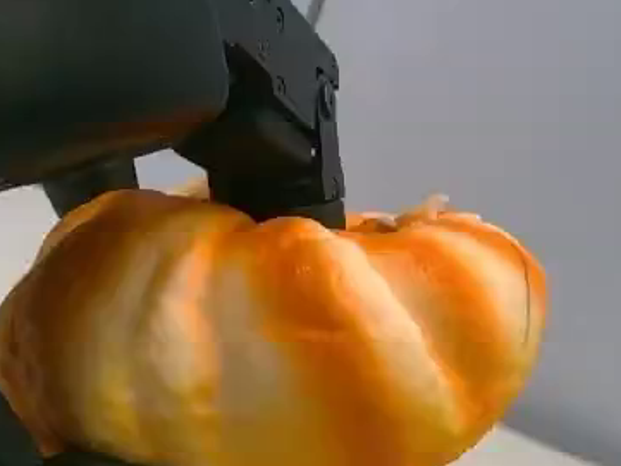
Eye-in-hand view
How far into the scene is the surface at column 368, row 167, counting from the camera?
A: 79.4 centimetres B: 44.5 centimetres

B: 44.5 centimetres

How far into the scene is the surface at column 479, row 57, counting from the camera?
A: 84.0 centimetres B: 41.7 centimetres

B: 41.7 centimetres

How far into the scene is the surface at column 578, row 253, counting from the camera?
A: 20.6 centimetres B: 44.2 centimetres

B: 44.2 centimetres

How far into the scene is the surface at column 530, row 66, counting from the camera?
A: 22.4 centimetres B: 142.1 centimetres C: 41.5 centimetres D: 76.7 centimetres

C: 41.5 centimetres

